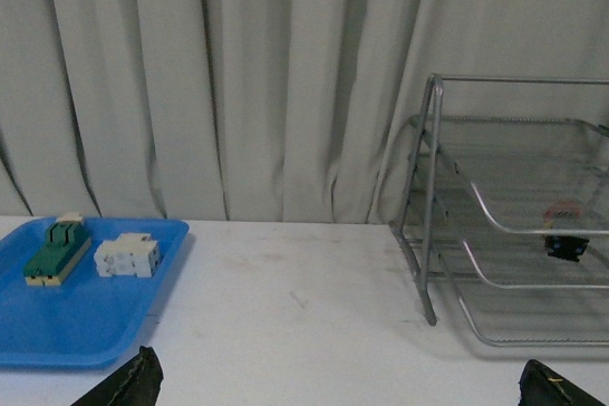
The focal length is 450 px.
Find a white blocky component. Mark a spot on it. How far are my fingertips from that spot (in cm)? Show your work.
Where the fingertips would meet: pixel (332, 355), depth ~ 10.2 cm
White blocky component: pixel (131, 254), depth ~ 58.3 cm
Forward = object depth - fingertip depth = 58.3 - 10.2 = 48.1 cm
Right of the fingertips ~ -22.1 cm
Down from the fingertips ~ -3.1 cm
Distance = sqrt(forward**2 + right**2 + down**2) = sqrt(48.1**2 + (-22.1)**2 + (-3.1)**2) = 53.0 cm
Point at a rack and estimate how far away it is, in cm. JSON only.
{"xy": [483, 199], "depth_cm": 41.9}
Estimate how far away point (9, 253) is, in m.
0.63
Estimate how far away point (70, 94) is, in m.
0.64
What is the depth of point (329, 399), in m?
0.43
